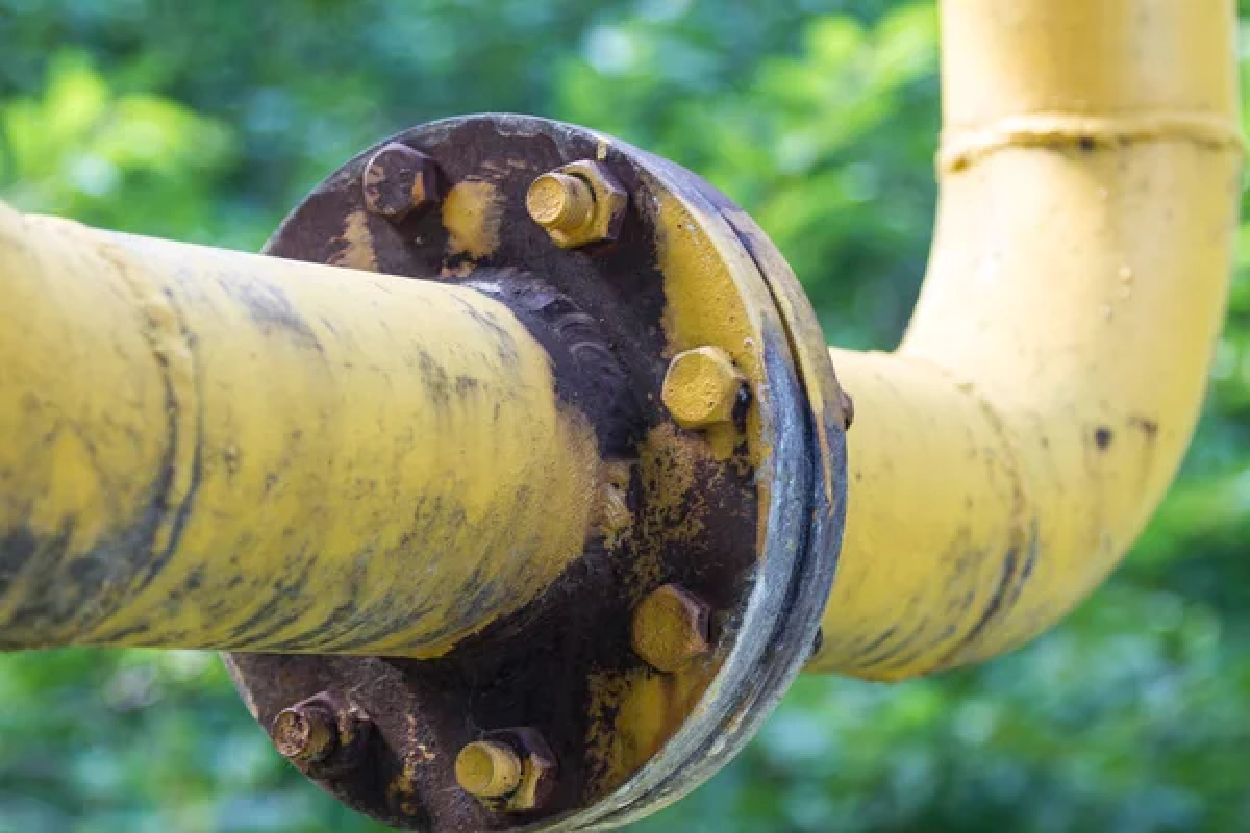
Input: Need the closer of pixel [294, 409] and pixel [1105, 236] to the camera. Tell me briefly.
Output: Pixel [294, 409], it seems.
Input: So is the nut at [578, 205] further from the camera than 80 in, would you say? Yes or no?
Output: No
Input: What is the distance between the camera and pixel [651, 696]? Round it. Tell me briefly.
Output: Its depth is about 35 in.
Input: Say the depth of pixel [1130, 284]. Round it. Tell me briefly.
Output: Around 47 in.
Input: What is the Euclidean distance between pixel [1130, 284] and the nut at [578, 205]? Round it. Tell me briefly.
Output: About 14 in.
